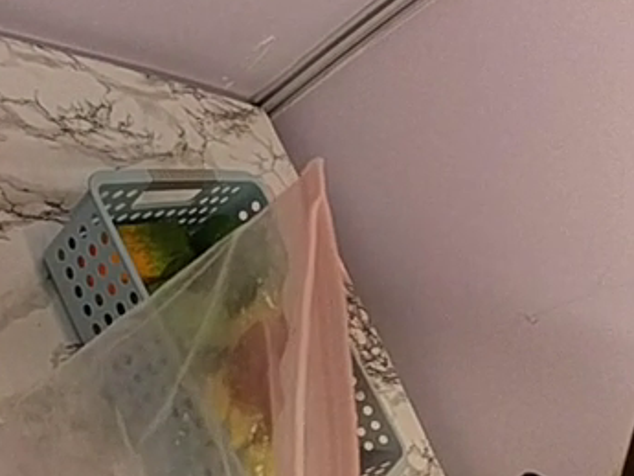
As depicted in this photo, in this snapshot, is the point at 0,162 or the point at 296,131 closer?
the point at 0,162

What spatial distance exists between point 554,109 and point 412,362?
37.7cm

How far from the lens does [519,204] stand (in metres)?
0.75

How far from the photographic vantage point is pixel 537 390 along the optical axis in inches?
28.59

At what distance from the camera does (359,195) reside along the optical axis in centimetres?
85.8

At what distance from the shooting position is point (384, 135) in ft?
2.77

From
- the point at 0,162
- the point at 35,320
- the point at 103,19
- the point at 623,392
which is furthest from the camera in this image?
the point at 623,392

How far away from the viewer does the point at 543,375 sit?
725mm

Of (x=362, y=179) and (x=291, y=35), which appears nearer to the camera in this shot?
(x=291, y=35)

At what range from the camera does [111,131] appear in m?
0.57

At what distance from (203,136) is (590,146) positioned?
1.526 feet

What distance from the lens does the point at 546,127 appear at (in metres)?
0.73

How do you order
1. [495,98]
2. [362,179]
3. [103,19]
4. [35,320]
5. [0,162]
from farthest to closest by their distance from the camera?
[362,179], [495,98], [103,19], [0,162], [35,320]

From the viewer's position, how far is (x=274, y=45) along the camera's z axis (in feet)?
2.64

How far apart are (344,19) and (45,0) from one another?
1.381 ft

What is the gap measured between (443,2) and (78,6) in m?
0.48

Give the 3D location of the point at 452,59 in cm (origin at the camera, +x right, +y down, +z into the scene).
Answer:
(18.3, -23.9, 79.8)

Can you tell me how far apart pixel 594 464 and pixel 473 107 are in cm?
47.7

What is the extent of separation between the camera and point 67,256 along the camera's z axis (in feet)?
1.33

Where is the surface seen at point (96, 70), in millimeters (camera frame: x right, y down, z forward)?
(-226, -177, 602)

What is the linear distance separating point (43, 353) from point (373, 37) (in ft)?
2.13

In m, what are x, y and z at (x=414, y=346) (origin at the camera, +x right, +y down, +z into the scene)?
(0.130, 0.142, 0.808)
